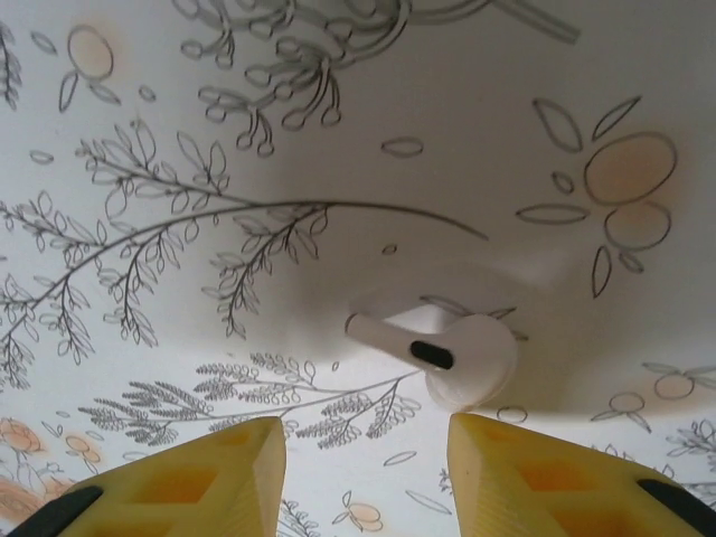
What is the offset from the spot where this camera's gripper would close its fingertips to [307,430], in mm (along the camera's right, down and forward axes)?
(-16, 8, 23)

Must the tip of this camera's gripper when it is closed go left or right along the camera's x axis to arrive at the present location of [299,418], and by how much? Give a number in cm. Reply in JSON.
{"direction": "left", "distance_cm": 1.8}

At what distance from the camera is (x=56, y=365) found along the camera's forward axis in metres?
0.129

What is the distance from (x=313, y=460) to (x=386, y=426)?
0.092ft

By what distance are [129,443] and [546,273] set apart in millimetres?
137

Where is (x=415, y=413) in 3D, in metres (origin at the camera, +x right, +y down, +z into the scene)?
(0.013, 0.035, 0.104)

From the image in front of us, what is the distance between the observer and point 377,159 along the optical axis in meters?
0.076

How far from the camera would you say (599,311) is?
0.264ft

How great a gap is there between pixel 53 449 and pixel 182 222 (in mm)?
122

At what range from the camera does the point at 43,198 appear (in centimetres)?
9.8

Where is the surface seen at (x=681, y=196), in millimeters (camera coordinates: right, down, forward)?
(50, -11, 68)

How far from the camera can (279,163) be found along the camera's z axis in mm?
80

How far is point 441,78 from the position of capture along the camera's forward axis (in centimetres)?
6.7

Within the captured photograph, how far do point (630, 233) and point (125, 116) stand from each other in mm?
93

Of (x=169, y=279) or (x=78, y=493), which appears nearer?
(x=78, y=493)

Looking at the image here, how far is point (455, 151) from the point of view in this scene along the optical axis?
72mm

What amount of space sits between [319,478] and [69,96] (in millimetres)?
112

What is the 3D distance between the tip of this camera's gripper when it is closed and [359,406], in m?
0.014

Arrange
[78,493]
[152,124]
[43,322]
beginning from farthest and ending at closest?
1. [43,322]
2. [152,124]
3. [78,493]

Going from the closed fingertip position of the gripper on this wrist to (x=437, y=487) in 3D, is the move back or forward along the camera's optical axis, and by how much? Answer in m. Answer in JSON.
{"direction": "forward", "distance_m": 0.023}

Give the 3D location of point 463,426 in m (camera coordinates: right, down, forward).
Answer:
(0.019, 0.030, 0.083)

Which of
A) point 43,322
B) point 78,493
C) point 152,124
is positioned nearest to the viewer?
point 78,493

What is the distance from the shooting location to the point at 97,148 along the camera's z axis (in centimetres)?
8.8

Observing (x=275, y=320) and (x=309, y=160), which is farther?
(x=275, y=320)

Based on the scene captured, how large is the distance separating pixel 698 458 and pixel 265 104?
113 mm

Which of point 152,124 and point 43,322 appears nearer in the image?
point 152,124

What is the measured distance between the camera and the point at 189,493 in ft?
0.230
